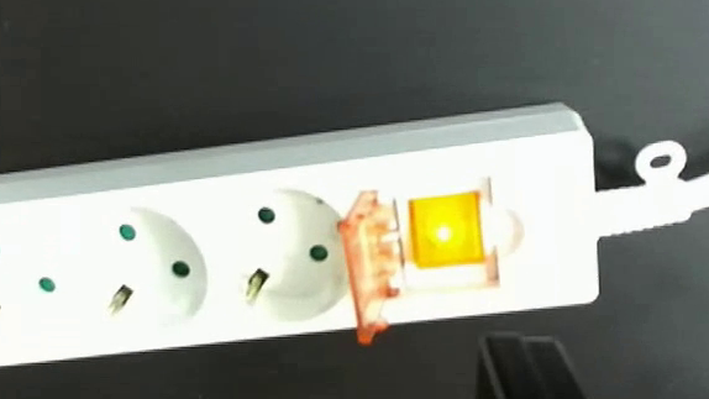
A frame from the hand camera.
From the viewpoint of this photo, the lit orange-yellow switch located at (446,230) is 9 inches away.
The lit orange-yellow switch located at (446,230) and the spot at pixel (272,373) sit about 4 inches from each other.
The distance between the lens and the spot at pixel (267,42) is 11 inches.
